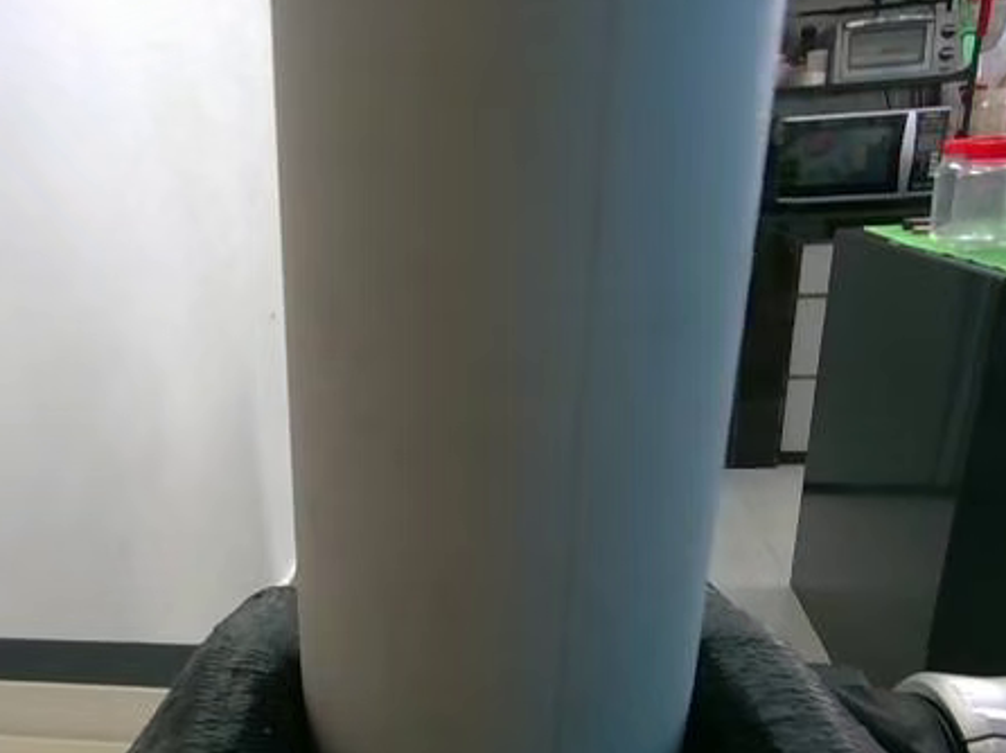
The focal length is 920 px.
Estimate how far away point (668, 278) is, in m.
0.055
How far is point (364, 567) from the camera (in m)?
0.061
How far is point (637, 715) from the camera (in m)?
0.063
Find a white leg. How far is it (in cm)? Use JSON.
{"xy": [522, 145], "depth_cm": 5.1}
